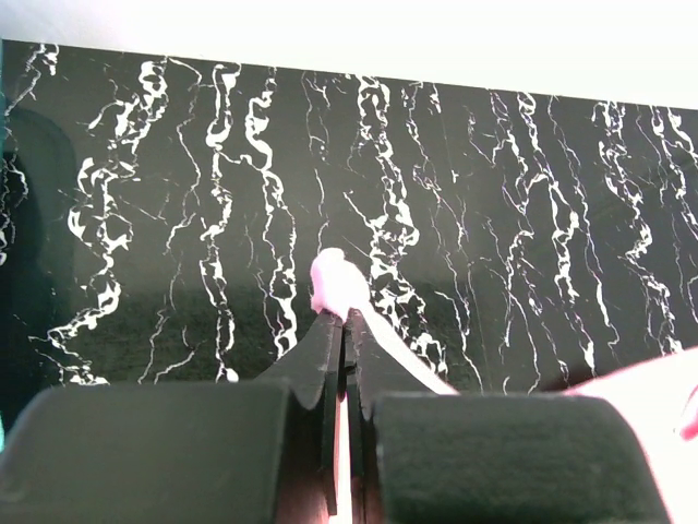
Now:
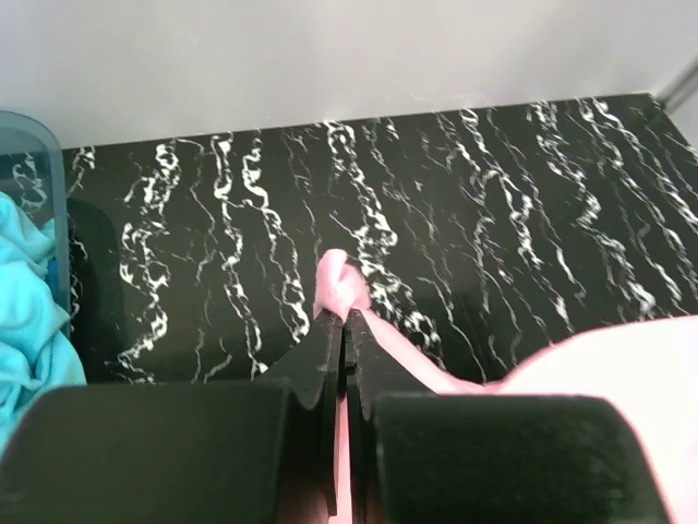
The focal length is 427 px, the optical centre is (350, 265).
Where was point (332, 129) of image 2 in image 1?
[364, 85]
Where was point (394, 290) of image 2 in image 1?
[404, 302]
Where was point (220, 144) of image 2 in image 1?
[224, 77]
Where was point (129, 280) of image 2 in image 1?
[78, 233]
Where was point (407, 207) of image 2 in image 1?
[437, 201]
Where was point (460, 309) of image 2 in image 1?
[477, 337]
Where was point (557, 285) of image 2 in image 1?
[590, 326]
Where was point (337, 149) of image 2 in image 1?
[366, 111]
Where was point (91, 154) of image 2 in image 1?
[53, 55]
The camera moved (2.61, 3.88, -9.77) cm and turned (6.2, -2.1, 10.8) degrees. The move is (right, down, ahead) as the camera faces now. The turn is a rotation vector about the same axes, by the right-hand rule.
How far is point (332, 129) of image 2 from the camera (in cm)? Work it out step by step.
In image 1: (364, 85)
Lens distortion: small
Without the rotation = (364, 85) rotated by (-6.2, 2.1, -10.8) degrees = (350, 136)
Parallax in x = 350 - 332 = 18 px
Pixels from centre = 350 - 350 = 0 px
Depth = (focal length * move right - pixels from centre * move ahead) / parallax = (427 * 2.61 - 0 * (-9.77)) / 18 = (1114.47 - 0) / 18 = 1114.47 / 18 = 61.9 cm
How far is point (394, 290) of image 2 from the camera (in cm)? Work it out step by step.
In image 1: (404, 302)
Lens distortion: small
Without the rotation = (404, 302) rotated by (-6.2, 2.1, -10.8) degrees = (431, 337)
Parallax in y = 337 - 290 = 47 px
Pixels from centre = 337 - 265 = 72 px
Depth = (focal length * move down - pixels from centre * move ahead) / parallax = (427 * 3.88 - 72 * (-9.77)) / 47 = (1656.76 - (-703.44)) / 47 = 2360.2 / 47 = 50.2 cm
